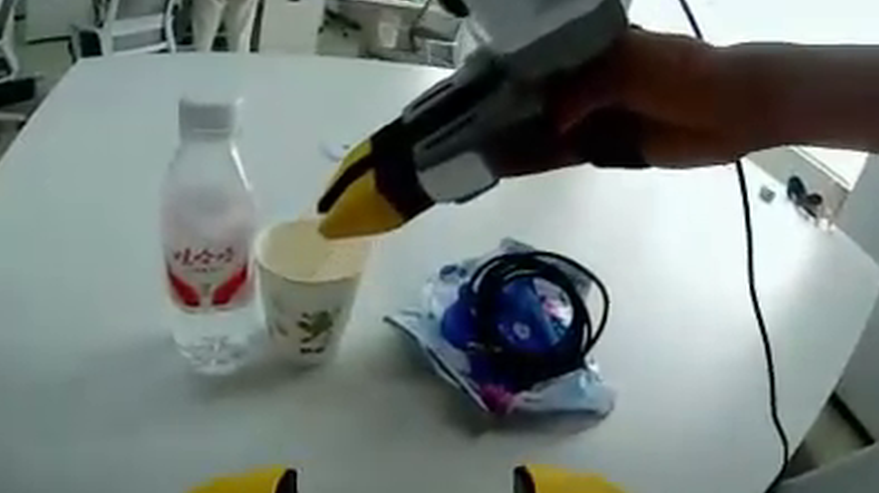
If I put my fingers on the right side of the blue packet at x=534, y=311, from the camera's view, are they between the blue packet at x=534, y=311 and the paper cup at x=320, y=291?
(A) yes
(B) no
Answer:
B
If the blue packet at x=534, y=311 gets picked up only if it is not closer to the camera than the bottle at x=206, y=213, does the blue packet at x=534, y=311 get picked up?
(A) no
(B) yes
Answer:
B
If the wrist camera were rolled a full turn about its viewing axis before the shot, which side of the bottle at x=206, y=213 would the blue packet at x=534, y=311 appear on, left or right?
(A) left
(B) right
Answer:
B
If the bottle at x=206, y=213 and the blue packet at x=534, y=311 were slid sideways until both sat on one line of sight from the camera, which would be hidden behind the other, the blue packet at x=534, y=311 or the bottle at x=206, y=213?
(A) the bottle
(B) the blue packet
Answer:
B
